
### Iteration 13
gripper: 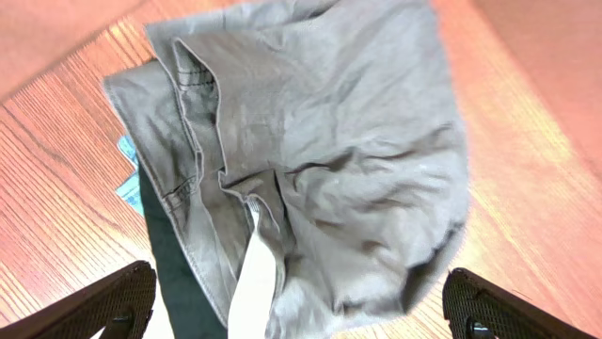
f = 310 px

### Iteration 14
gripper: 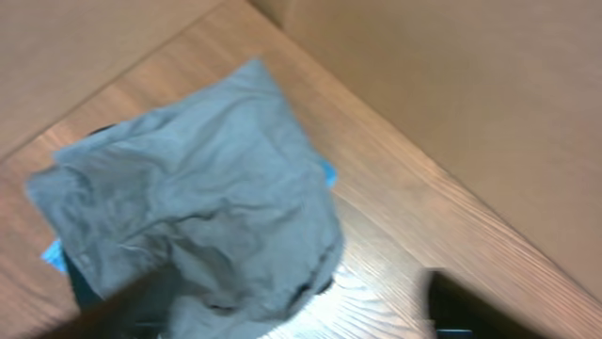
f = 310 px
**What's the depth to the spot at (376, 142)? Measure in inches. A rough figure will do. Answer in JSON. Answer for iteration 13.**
{"answer_in": 11}

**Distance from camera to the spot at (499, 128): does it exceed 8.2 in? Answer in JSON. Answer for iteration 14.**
{"answer": true}

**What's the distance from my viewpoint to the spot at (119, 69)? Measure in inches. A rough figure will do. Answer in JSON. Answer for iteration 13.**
{"answer_in": 14}

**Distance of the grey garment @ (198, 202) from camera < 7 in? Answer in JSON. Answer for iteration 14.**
{"answer": false}

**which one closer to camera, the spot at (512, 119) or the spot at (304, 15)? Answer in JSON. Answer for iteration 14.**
{"answer": "spot at (512, 119)"}

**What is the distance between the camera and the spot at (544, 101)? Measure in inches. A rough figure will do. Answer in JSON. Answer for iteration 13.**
{"answer_in": 17}

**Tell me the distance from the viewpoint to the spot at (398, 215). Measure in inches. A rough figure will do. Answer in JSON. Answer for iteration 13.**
{"answer_in": 11}

